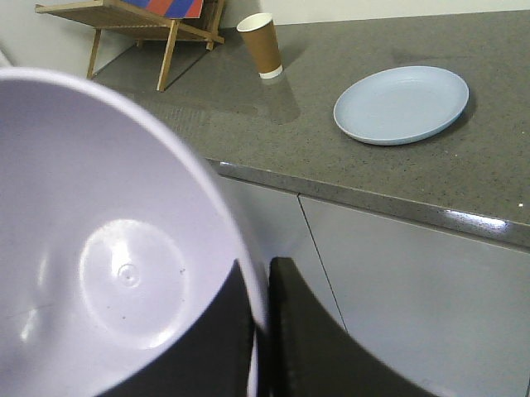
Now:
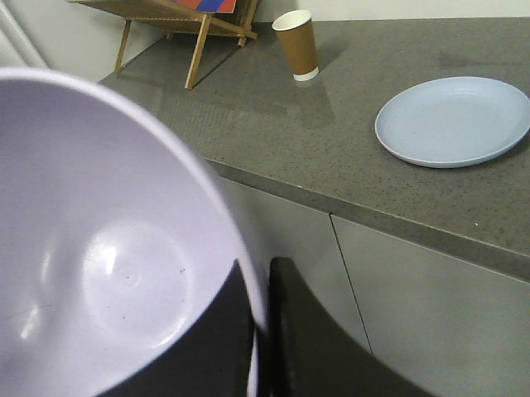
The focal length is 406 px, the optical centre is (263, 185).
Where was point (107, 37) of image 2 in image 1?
[77, 47]
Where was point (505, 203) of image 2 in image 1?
[446, 170]
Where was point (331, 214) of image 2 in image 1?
[299, 194]
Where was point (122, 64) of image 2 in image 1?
[94, 72]
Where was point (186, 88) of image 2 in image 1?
[158, 90]
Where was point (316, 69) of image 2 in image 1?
[280, 67]
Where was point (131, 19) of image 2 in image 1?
[101, 28]
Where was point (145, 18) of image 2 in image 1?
[114, 26]
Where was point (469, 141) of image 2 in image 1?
[415, 121]
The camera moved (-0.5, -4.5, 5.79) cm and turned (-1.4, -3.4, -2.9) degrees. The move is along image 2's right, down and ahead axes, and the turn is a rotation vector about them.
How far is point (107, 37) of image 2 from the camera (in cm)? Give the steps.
In image 1: (77, 47)
Lens distortion: small
Without the rotation = (77, 47) rotated by (1.4, 3.4, 2.9) degrees = (111, 31)
Parallax in y = 31 − 37 = -6 px, too small to triangulate
Depth ≈ 135.7 cm
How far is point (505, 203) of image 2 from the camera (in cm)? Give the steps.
In image 1: (446, 170)
Lens distortion: small
Without the rotation = (446, 170) rotated by (1.4, 3.4, 2.9) degrees = (477, 170)
Parallax in y = 170 − 203 = -33 px
Pixels from centre = 170 − 185 = -15 px
Depth = (focal length × move down − pixels from centre × move ahead) ÷ parallax = (406 × (-4.5) − (-15) × 5.79) ÷ (-33) = (-1827 − (-86.85)) ÷ (-33) = -1740.15 ÷ (-33) = 52.7 cm
